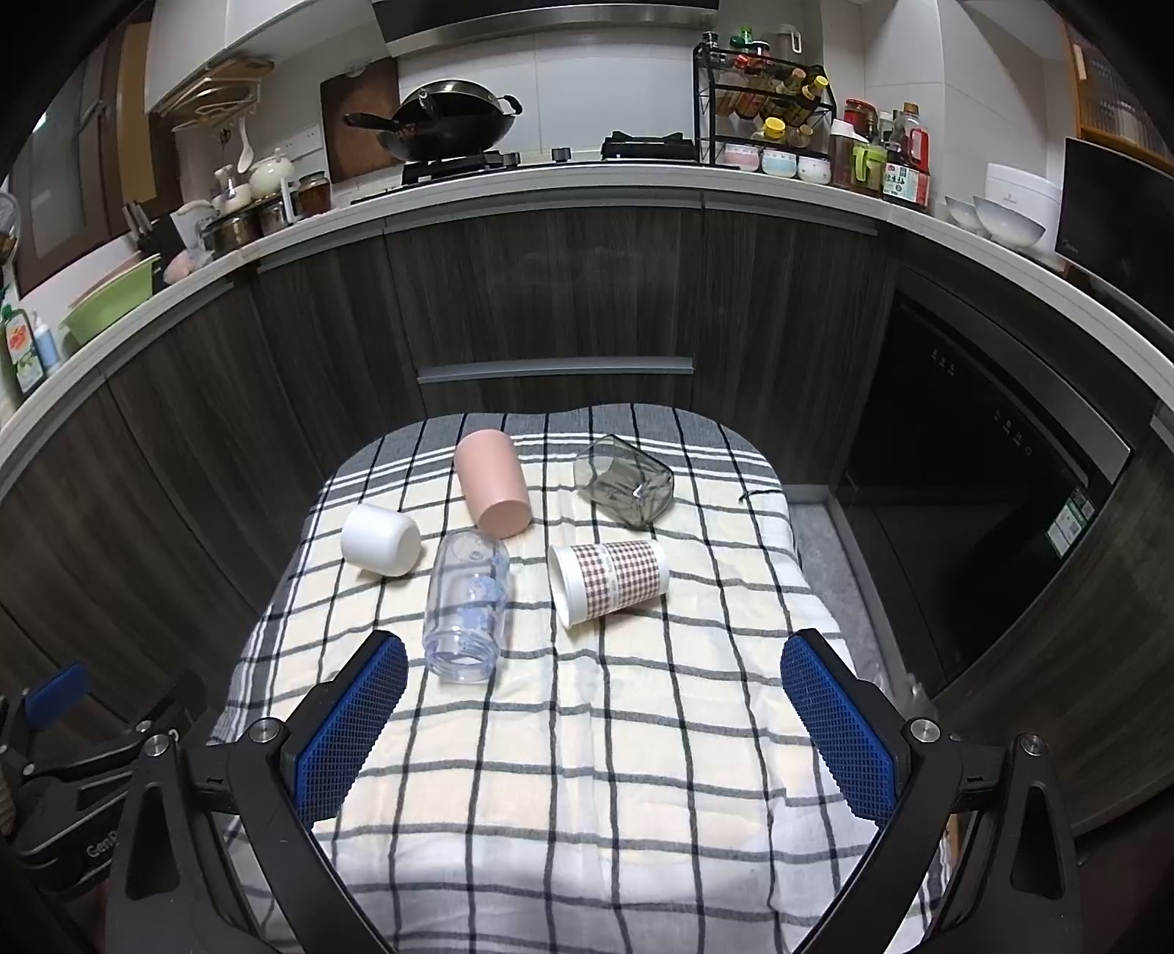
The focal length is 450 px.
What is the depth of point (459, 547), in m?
0.369
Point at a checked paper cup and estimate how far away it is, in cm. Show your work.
Position in the image: (608, 581)
Endpoints: (607, 542), (613, 613)
Size in pixels = sqrt((613 - 607)**2 + (613 - 542)**2) = 71 px
True size ~ 5.8 cm
Distance from the camera = focal length * true size / size in pixels = 450 * 5.8 / 71 = 36.8 cm
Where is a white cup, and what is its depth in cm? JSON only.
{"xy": [380, 539], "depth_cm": 39.2}
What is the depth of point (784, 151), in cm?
74.3
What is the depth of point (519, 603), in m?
0.405
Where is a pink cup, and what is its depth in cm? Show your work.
Position in the image: (491, 483)
Endpoints: (461, 492), (524, 476)
Size in pixels = sqrt((524 - 461)**2 + (492 - 476)**2) = 65 px
True size ~ 6.7 cm
Distance from the camera = focal length * true size / size in pixels = 450 * 6.7 / 65 = 46.4 cm
